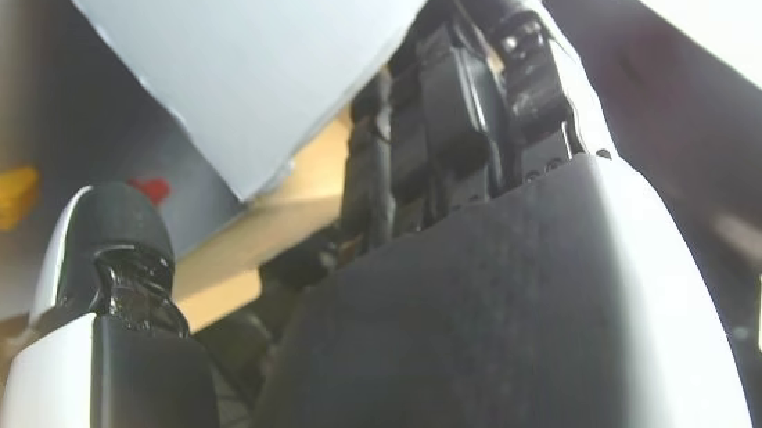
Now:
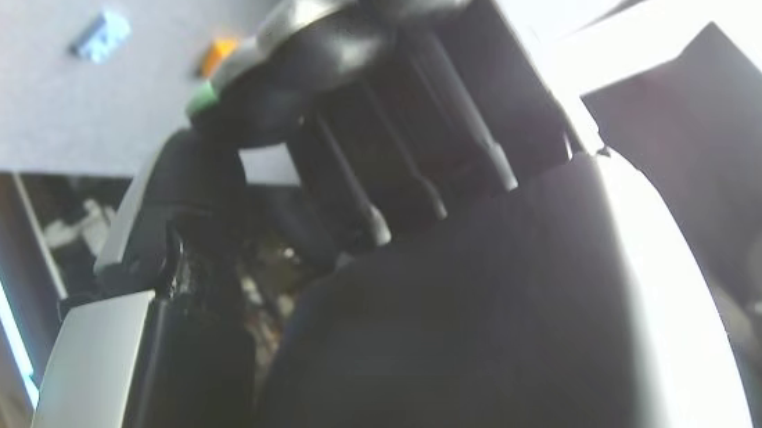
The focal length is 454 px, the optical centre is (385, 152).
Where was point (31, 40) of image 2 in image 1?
out of view
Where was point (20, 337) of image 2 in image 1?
out of view
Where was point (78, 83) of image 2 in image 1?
out of view
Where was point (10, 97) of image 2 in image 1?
out of view
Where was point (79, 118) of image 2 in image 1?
out of view
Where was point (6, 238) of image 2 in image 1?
out of view
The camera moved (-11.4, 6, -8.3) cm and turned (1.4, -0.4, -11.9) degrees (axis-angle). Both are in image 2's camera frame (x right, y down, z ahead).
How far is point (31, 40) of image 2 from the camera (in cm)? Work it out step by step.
Match in image 1: out of view, so can't triangulate
Estimated depth ≈ 27.0 cm
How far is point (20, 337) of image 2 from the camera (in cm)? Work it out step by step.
Match in image 1: out of view, so can't triangulate
Estimated depth ≈ 49.9 cm
